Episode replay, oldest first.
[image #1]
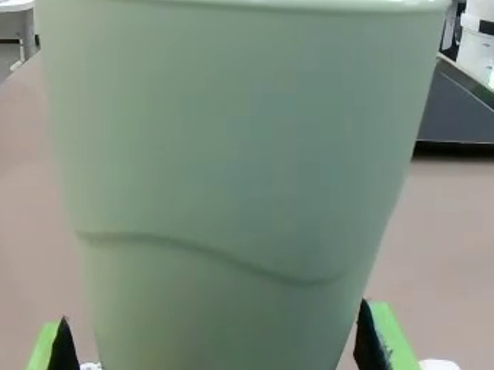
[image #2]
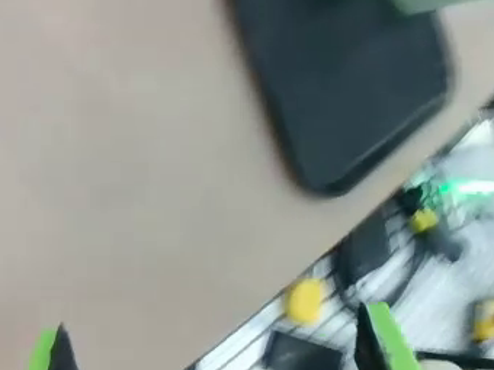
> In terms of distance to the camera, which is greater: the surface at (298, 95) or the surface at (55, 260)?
the surface at (298, 95)
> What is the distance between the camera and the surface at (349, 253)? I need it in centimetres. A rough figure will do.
75 cm
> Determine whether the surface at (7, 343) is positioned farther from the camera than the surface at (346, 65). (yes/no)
no
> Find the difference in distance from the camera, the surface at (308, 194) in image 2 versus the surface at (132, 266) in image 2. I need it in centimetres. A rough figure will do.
12 cm
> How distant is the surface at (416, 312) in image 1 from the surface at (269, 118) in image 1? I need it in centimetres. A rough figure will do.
21 cm
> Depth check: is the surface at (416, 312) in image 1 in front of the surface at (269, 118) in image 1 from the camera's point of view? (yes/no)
no
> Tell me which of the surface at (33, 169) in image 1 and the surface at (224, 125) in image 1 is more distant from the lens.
the surface at (33, 169) in image 1
